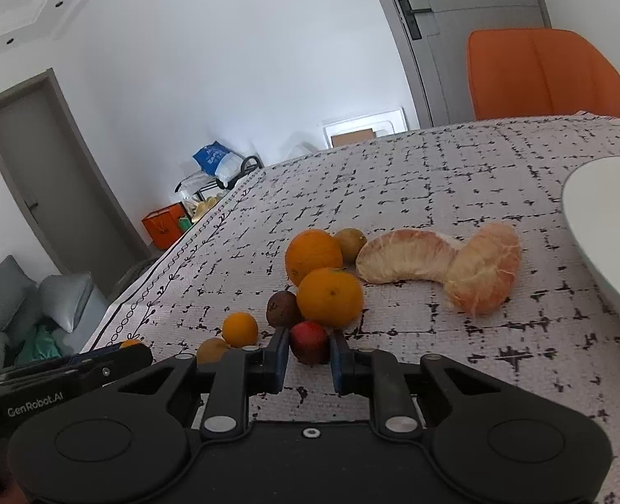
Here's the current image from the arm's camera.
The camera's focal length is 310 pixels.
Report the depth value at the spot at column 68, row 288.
1.176 meters
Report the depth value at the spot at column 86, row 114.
1.953 meters
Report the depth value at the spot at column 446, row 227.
0.218 meters
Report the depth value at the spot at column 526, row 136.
0.289 meters
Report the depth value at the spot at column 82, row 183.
2.043 meters
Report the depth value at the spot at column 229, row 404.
0.063 meters
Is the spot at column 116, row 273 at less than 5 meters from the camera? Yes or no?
Yes
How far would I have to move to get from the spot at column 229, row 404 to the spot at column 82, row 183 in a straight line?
2.817 meters
